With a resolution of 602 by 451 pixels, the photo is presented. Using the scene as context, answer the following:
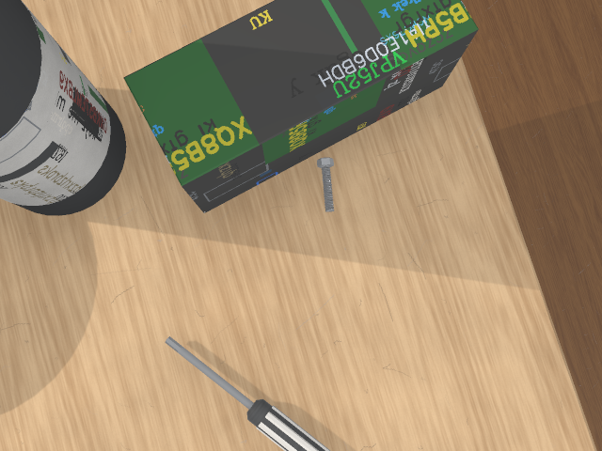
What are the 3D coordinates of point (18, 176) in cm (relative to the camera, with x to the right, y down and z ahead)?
(-13.9, -2.4, 34.5)

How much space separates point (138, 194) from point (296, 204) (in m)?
0.10

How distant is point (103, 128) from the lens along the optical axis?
0.40 metres

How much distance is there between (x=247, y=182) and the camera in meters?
0.43

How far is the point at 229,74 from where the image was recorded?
14.46 inches

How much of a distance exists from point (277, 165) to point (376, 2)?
0.12 meters

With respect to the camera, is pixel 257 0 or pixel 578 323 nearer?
pixel 257 0

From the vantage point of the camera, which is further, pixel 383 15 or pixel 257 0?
pixel 257 0

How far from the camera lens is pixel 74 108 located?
35.0 centimetres

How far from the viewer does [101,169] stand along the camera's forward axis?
0.42 metres

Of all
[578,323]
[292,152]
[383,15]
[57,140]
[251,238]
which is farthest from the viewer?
[578,323]

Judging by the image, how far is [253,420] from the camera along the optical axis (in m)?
0.42

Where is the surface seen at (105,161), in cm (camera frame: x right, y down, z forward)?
(-11.7, -3.9, 41.9)

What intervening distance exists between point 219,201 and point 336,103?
113mm

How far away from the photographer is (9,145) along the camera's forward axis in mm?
309

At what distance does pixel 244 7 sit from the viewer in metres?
0.47

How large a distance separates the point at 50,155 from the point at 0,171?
0.087 feet
